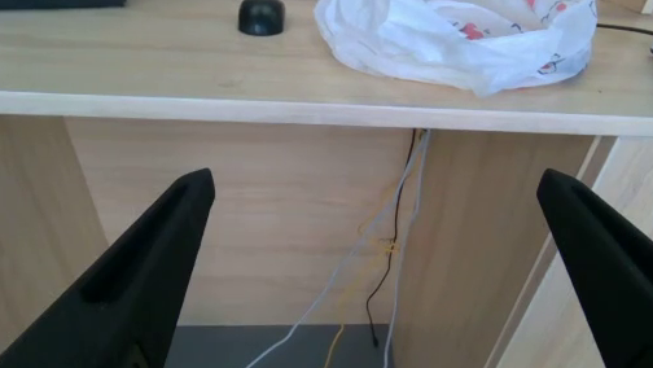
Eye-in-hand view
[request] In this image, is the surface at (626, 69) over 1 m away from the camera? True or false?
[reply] False.
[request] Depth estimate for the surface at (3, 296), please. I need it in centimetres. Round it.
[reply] About 76 cm.
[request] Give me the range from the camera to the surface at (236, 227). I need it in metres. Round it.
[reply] About 1.07 m.
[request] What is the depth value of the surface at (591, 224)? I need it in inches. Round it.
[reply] About 4 in.
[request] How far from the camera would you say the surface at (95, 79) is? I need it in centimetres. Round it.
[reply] About 37 cm.
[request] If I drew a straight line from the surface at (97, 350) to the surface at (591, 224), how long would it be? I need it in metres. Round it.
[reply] About 0.11 m.
